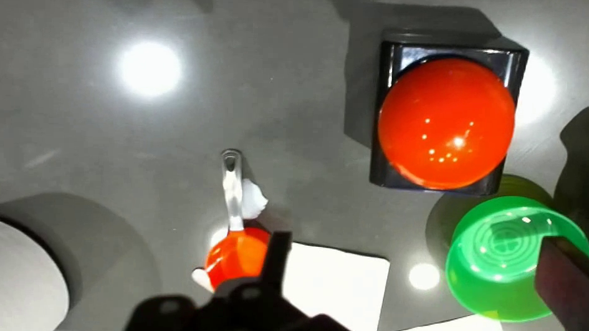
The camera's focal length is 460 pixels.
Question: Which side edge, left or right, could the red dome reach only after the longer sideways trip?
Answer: left

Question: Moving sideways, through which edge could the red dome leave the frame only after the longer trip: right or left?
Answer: left

